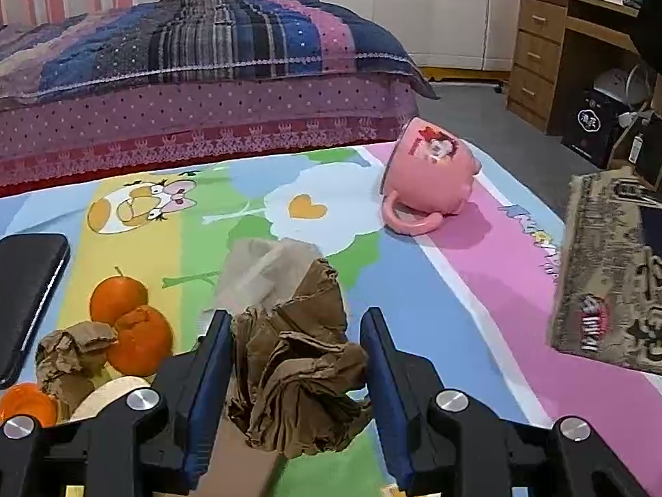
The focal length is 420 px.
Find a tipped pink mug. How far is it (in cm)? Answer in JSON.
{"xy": [429, 180], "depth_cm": 33.4}
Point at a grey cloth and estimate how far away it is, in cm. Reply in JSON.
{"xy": [262, 262], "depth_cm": 26.3}
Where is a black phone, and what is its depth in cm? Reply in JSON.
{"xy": [6, 306], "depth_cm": 25.6}
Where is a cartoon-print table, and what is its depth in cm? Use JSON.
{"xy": [467, 276], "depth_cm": 29.8}
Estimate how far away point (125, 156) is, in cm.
105.1
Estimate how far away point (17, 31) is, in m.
2.146
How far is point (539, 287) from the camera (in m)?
0.280
